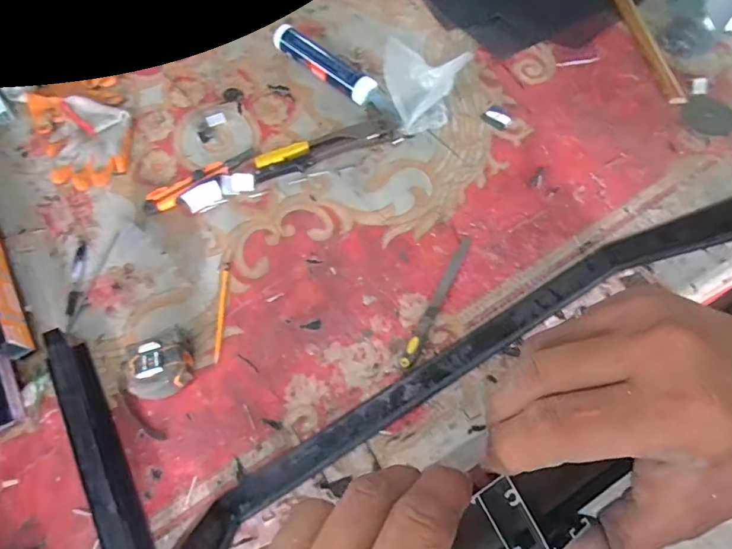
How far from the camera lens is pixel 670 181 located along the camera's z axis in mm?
753

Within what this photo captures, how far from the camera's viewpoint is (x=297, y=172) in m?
0.784

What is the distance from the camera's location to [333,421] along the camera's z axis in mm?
624

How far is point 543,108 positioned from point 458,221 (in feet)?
0.931

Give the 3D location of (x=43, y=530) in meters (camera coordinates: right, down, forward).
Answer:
(-0.402, 0.319, 0.587)

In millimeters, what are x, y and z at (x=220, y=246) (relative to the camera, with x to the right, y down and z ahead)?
(-228, -43, 739)

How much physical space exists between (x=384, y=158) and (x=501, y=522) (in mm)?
664

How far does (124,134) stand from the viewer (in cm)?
82.7

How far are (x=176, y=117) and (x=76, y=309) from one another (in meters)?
0.377

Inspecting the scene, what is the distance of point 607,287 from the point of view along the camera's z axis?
687 millimetres

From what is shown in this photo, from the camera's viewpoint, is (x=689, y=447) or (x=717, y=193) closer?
(x=689, y=447)

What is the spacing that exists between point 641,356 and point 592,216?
63.6 cm

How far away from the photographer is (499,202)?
2.465ft

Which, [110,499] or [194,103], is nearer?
[110,499]

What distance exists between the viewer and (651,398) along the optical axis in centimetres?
15.8

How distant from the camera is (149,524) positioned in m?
0.571

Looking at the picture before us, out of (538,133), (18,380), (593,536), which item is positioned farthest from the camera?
(538,133)

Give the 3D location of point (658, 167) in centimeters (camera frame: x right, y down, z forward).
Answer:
(47.3, -17.3, 76.1)

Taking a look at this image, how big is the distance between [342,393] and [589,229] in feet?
1.478

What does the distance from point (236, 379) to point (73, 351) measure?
0.234 metres

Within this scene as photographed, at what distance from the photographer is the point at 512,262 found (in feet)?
2.325

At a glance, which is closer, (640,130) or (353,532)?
(353,532)

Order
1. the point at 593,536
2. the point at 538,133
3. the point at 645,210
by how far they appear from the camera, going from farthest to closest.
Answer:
the point at 538,133 > the point at 645,210 > the point at 593,536
